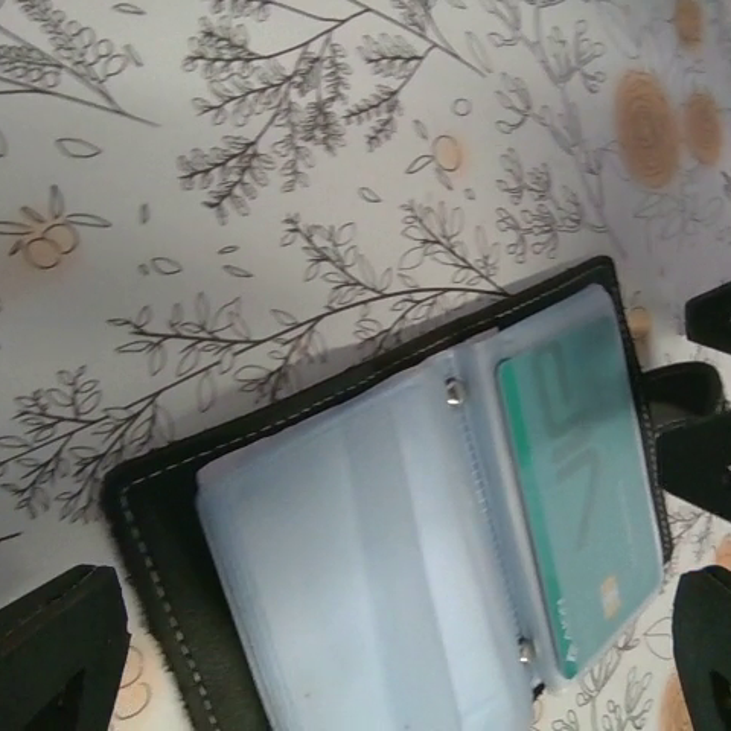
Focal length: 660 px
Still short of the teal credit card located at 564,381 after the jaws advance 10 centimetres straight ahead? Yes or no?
no
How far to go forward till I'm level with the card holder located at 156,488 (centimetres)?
about 2.1 centimetres
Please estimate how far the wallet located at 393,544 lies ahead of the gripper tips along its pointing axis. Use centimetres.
about 3.8 centimetres
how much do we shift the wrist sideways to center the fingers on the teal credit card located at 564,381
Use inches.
right by 1.7 inches
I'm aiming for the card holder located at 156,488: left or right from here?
left
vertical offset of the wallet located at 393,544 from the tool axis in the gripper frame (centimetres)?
down by 2.2 centimetres
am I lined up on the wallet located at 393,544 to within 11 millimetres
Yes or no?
no
